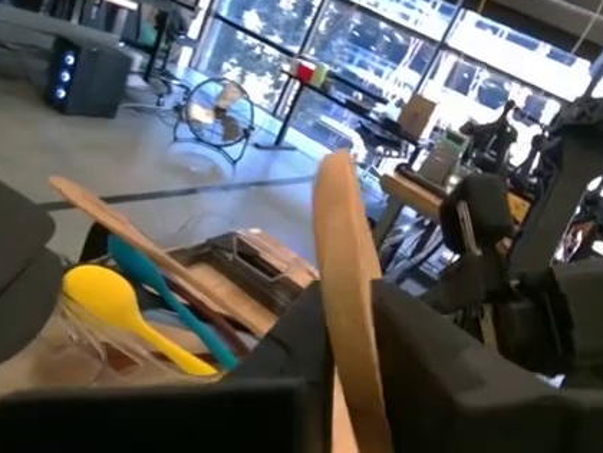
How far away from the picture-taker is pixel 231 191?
3339mm

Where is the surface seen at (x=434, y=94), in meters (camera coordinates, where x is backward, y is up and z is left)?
(-4.403, 1.268, -1.276)

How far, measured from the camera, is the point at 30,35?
3136mm

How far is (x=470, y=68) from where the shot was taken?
13.971 ft

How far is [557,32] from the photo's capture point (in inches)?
155.09

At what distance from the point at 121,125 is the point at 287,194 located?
1.373 meters

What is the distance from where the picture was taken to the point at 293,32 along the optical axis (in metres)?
4.827

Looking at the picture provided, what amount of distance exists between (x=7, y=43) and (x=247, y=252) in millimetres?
3376

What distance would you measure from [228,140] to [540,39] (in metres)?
2.881

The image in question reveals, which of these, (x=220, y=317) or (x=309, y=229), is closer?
(x=220, y=317)

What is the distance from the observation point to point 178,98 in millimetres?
4524

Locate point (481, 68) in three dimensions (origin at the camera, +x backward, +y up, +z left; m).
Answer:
(-4.220, 1.463, -1.670)

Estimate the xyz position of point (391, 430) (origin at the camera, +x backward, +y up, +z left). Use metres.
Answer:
(-0.081, -0.036, -0.016)

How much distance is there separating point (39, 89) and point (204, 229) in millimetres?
1875

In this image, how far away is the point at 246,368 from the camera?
0.065 metres

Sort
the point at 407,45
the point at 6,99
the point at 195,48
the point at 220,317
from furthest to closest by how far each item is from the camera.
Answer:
1. the point at 195,48
2. the point at 407,45
3. the point at 6,99
4. the point at 220,317

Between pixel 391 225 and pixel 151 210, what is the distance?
4.514ft

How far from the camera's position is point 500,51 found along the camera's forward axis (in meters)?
4.137

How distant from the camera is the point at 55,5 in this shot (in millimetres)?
3175

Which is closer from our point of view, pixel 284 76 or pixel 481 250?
pixel 481 250

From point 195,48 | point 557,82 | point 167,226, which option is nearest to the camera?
point 167,226

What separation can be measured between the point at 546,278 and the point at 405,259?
260.5 centimetres

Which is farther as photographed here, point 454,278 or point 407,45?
point 407,45
